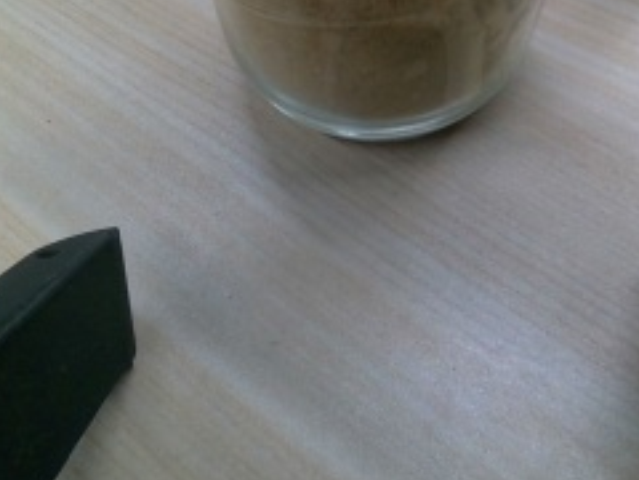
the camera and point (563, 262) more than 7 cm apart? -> Yes.
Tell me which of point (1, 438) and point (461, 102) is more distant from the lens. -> Point (461, 102).
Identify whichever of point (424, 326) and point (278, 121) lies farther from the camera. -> Point (278, 121).
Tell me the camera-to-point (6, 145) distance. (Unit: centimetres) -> ~15.5 cm.
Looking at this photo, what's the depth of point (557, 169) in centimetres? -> ~14.2 cm.
